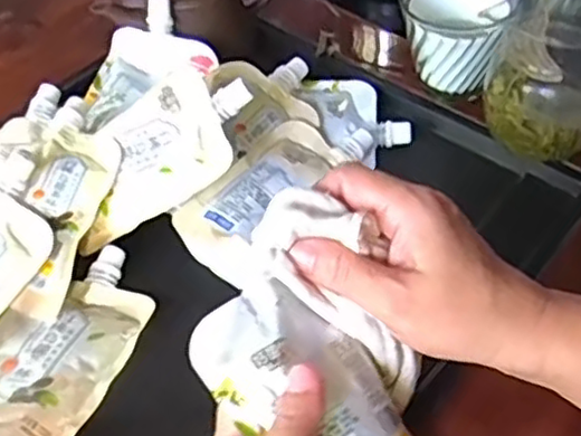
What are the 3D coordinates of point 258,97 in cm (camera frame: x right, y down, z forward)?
(-2.2, -8.7, 54.7)

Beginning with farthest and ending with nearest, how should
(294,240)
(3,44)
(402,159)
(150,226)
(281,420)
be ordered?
1. (3,44)
2. (402,159)
3. (150,226)
4. (294,240)
5. (281,420)

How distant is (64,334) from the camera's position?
439 mm

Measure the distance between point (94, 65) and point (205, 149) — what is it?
191 mm

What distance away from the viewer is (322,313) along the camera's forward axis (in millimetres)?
355

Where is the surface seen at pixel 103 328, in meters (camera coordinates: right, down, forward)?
(-0.113, 0.068, 0.446)

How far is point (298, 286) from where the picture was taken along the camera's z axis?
0.351 m

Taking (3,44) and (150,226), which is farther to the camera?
(3,44)

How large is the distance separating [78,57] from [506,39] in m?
0.346

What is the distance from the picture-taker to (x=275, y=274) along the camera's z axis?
0.351 metres

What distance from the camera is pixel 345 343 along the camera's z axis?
1.161 feet

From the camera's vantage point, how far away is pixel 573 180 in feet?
1.653

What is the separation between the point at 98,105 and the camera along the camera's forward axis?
556 millimetres

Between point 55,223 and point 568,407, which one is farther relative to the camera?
point 55,223

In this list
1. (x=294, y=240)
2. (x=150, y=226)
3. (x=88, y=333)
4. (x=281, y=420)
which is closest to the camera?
(x=281, y=420)

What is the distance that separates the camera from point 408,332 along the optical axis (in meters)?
0.332

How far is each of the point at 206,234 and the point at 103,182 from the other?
0.075 meters

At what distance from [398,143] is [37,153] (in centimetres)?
25.2

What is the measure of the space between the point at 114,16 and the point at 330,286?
335 millimetres

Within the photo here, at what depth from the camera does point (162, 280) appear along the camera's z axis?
18.62 inches

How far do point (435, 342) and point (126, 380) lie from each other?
0.629ft

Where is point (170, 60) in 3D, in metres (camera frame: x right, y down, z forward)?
(-0.091, -0.119, 0.580)
